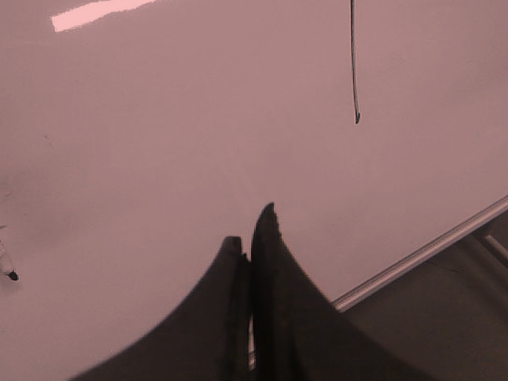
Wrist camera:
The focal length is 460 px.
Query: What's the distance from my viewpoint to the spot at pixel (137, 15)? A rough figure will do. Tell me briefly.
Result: That's 330 mm.
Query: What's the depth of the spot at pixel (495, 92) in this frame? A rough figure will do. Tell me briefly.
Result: Roughly 492 mm.
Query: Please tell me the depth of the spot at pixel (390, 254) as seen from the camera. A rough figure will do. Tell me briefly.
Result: That's 496 mm.
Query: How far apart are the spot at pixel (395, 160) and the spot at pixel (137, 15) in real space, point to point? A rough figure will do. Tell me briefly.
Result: Roughly 281 mm in a straight line.
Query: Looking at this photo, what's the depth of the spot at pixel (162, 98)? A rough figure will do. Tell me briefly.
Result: 355 mm, roughly.
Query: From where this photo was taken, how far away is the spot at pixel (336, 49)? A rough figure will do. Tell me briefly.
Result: It's roughly 405 mm from the lens.
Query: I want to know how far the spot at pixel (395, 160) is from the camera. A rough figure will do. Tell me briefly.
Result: Looks like 465 mm.
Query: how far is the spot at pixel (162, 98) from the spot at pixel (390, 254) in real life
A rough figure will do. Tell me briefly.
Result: Approximately 293 mm.
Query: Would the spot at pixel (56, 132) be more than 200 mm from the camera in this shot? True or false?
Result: True
